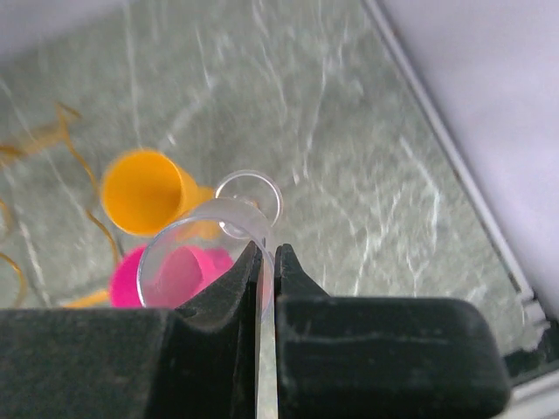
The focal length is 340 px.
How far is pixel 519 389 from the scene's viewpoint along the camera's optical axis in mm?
423

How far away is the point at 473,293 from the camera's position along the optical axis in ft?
1.449

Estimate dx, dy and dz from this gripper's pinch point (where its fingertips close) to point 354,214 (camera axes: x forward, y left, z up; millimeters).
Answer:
(320, -96, 7)

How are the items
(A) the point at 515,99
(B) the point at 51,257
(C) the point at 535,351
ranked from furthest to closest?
1. (B) the point at 51,257
2. (C) the point at 535,351
3. (A) the point at 515,99

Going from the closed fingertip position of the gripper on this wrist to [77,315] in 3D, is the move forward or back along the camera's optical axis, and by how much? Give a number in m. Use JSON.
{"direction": "back", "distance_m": 0.116}

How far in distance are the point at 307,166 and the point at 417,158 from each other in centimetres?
15.3

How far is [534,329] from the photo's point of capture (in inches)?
17.09

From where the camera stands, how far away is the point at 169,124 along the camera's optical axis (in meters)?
0.514

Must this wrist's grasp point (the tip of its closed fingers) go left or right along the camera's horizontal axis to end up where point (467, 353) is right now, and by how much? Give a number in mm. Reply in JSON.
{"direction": "right", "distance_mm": 20}

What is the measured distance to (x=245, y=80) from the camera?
0.512 meters

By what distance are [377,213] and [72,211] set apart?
0.445m

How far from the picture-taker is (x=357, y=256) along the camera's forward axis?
18.18 inches

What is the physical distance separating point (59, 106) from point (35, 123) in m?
0.047

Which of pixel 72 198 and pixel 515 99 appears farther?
pixel 72 198

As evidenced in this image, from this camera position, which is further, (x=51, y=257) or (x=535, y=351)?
(x=51, y=257)

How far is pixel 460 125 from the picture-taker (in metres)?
0.479

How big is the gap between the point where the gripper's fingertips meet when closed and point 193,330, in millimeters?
117

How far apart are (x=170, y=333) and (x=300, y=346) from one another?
1.2cm

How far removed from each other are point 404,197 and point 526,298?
0.663 feet

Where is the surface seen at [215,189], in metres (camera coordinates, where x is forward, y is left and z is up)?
(0.486, 0.100, 0.024)

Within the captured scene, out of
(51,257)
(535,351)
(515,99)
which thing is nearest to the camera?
(515,99)

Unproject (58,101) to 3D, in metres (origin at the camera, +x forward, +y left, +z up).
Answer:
(0.537, 0.359, 0.167)

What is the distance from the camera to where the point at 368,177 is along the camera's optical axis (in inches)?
18.70

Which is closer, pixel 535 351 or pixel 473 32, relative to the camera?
pixel 473 32

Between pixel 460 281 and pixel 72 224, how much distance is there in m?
0.554

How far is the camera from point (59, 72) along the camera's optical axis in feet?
1.783

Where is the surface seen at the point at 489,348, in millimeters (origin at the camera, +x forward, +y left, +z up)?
(32, -19, -13)
